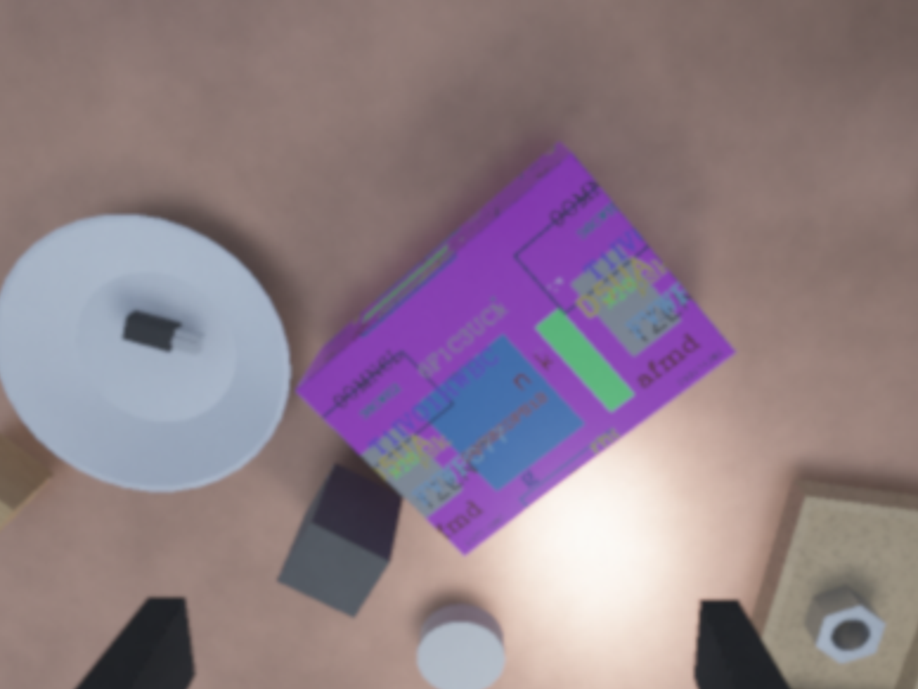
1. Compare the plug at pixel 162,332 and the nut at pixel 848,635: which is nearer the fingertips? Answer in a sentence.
The plug is nearer.
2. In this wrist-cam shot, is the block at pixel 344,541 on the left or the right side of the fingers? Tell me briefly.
From what I can see, left.
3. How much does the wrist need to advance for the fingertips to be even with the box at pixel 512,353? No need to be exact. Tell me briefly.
Approx. 9in.
